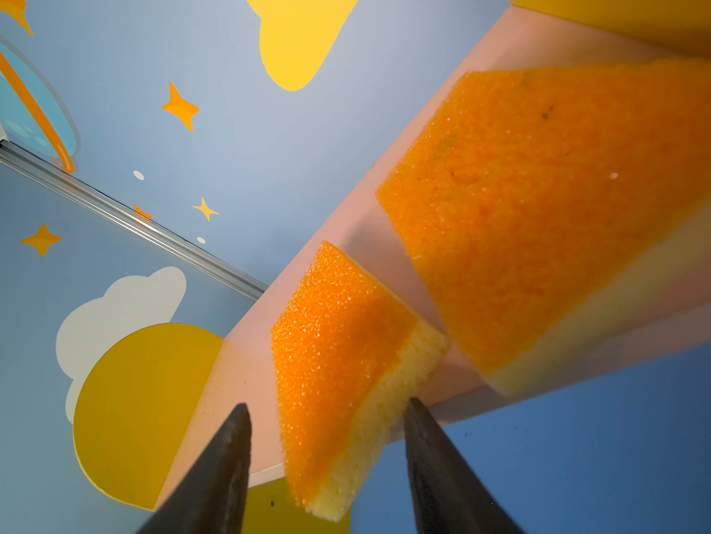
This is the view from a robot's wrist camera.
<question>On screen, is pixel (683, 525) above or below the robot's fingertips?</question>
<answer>below</answer>
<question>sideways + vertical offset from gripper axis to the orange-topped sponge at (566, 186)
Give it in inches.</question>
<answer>right: 2.4 / up: 2.6</answer>
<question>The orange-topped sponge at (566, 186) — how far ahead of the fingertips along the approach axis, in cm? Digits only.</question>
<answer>0.9</answer>
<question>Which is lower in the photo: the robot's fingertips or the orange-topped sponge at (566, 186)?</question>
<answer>the robot's fingertips</answer>
